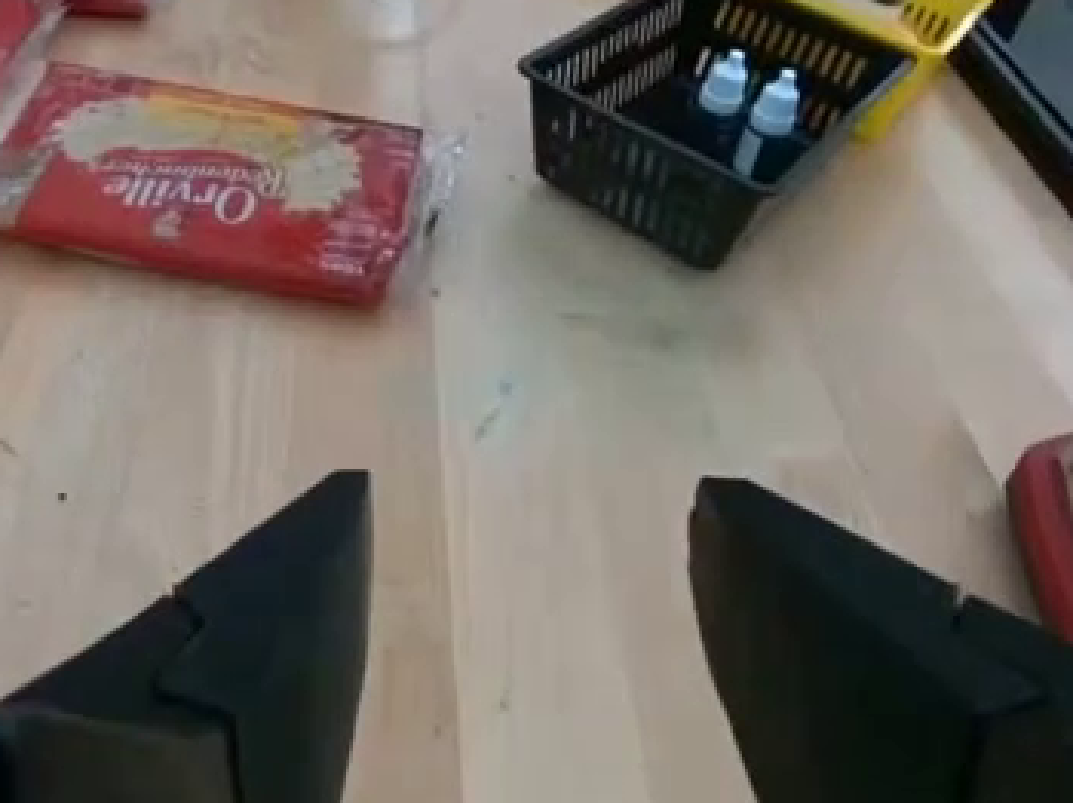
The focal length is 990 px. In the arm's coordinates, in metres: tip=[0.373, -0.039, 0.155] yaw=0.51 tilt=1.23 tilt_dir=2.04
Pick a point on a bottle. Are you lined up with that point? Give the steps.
Bottle: pixel (777, 117)
Where the gripper would land if it went straight down: below the image
Offset right in the image ≈ 0.145 m
Offset up in the image ≈ 0.305 m
Image right, in the arm's axes = (cos(yaw), sin(yaw)) = (cos(0.51), sin(0.51)) = (0.873, 0.488)
Image up, in the arm's axes = (-sin(yaw), cos(yaw)) = (-0.488, 0.873)
Move = offset right × image right + offset up × image up = 0.145 × (0.873, 0.488) + 0.305 × (-0.488, 0.873) = (-0.022, 0.337) m
New position = tip + move = (0.373, -0.039) + (-0.022, 0.337) = (0.351, 0.298) m
Distance to move = √((-0.022)² + 0.337²) = 0.338 m
Lined up (within 0.02 m)? 0.338 ≥ 0.02, so no
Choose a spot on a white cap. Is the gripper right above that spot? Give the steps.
White cap: pixel (721, 93)
Where the gripper would land if it went straight down: below the image
Offset right in the image ≈ 0.123 m
Offset up in the image ≈ 0.316 m
Image right, in the arm's axes = (cos(yaw), sin(yaw)) = (cos(0.51), sin(0.51)) = (0.873, 0.488)
Image up, in the arm's axes = (-sin(yaw), cos(yaw)) = (-0.488, 0.873)
Move = offset right × image right + offset up × image up = 0.123 × (0.873, 0.488) + 0.316 × (-0.488, 0.873) = (-0.047, 0.336) m
New position = tip + move = (0.373, -0.039) + (-0.047, 0.336) = (0.326, 0.297) m
Distance to move = √((-0.047)² + 0.336²) = 0.339 m
Lined up (within 0.02 m)? 0.339 ≥ 0.02, so no
